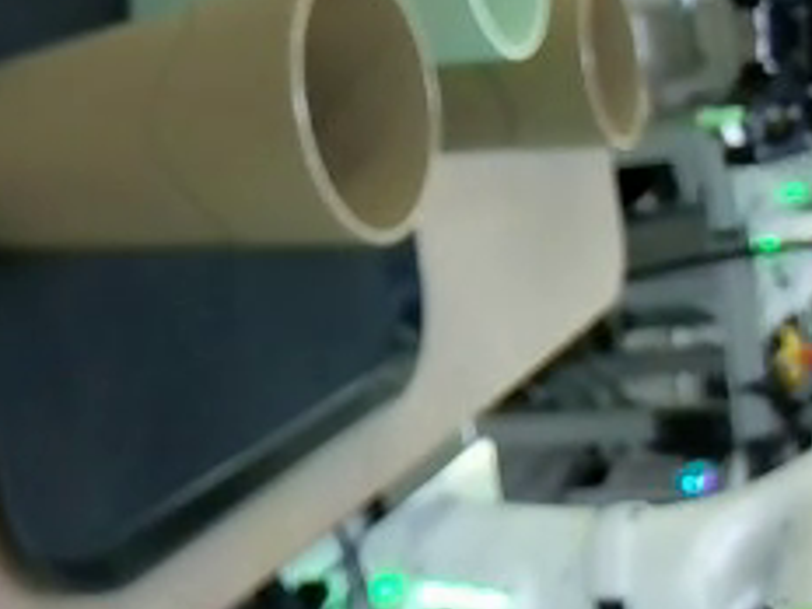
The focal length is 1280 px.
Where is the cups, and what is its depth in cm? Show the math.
Location: (208, 145)
Edge pixels: (187, 4), (190, 245)
Apparent size = √((190 − 187)² + (245 − 4)²) = 241 px
Real size ≈ 7.4 cm
Distance = focal length × real size ÷ apparent size = 1280 × 7.4 ÷ 241 = 39.3 cm
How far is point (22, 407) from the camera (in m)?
0.46
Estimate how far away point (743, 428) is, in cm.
231.3
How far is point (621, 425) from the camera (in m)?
2.51
